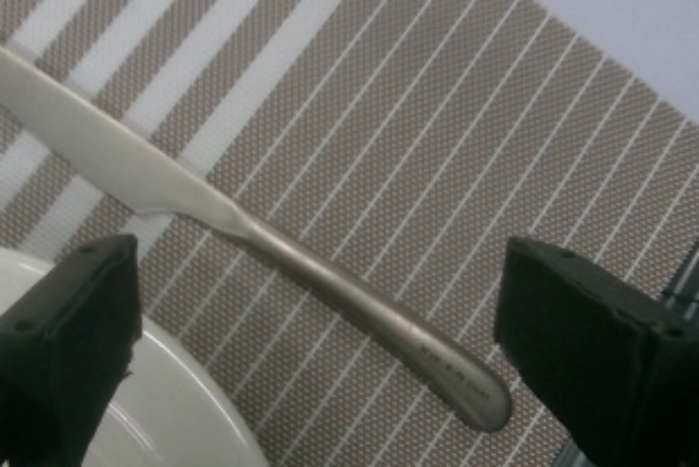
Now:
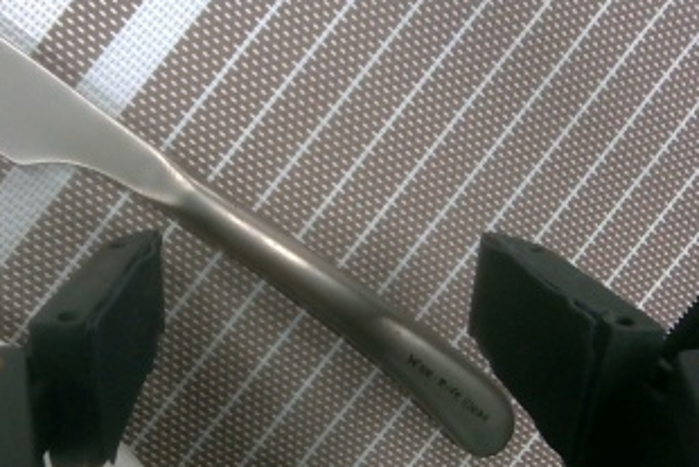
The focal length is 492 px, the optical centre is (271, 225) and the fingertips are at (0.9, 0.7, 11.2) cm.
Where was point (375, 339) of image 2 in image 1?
[394, 335]
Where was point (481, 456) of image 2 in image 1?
[490, 435]
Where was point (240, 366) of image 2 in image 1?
[292, 359]
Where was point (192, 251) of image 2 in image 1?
[255, 272]
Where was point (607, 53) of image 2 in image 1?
[553, 111]
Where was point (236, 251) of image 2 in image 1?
[287, 270]
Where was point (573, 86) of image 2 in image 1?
[532, 136]
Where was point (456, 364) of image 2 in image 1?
[458, 353]
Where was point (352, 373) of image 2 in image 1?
[379, 365]
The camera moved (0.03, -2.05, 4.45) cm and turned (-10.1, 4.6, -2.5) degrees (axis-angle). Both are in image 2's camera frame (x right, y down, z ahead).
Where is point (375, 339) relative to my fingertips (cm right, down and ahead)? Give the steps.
Same point in image 1: (394, 335)
Lens distortion: small
Without the rotation = (394, 335) rotated by (10.1, -4.6, 2.5) degrees = (347, 250)
Disparity in y = 250 - 339 = -89 px
Pixels from centre = 250 - 225 = 25 px
Depth = (focal length · move down - pixels from centre · move ahead) / disparity = (492 · (-2.05) - 25 · 4.45) / (-89) = (-1008.6 - 111.25) / (-89) = -1119.85 / (-89) = 12.6 cm
Right of the camera = (x - centre x) · depth / focal length = (375 - 271) · 12.6 / 492 = 2.7 cm
Down from the camera = (y - centre y) · depth / focal length = (339 - 225) · 12.6 / 492 = 2.9 cm
From the fingertips = (right, down, depth) - fingertips = (2.7, 2.9, 12.6) - (0.9, 0.7, 11.2) = (1.8, 2.2, 1.4) cm
Between the fingers? no
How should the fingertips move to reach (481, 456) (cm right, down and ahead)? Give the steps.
Same point in image 1: (490, 435)
Lens distortion: small
Without the rotation = (490, 435) rotated by (10.1, -4.6, 2.5) degrees = (427, 342)
Disparity in y = 342 - 456 = -114 px
Pixels from centre = 342 - 225 = 117 px
Depth = (focal length · move down - pixels from centre · move ahead) / disparity = (492 · (-2.05) - 117 · 4.45) / (-114) = (-1008.6 - 520.65) / (-114) = -1529.25 / (-114) = 13.4 cm
Right of the camera = (x - centre x) · depth / focal length = (481 - 271) · 13.4 / 492 = 5.7 cm
Down from the camera = (y - centre y) · depth / focal length = (456 - 225) · 13.4 / 492 = 6.3 cm
From the fingertips = (right, down, depth) - fingertips = (5.7, 6.3, 13.4) - (0.9, 0.7, 11.2) = (4.8, 5.6, 2.2) cm
Between the fingers? no
